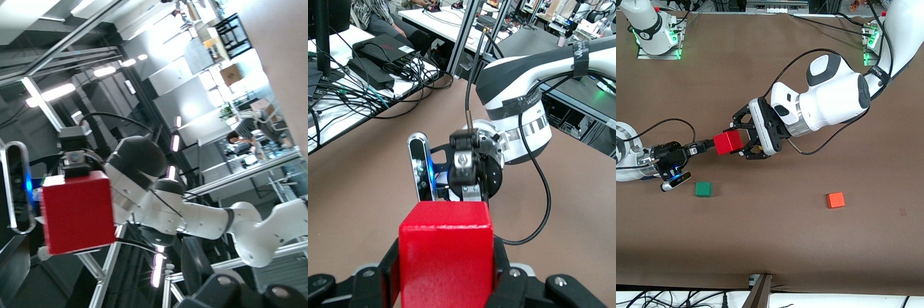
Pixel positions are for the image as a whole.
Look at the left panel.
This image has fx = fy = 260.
Measured at the fingertips, my distance to the red block at column 78, row 210 is 14.6 centimeters.
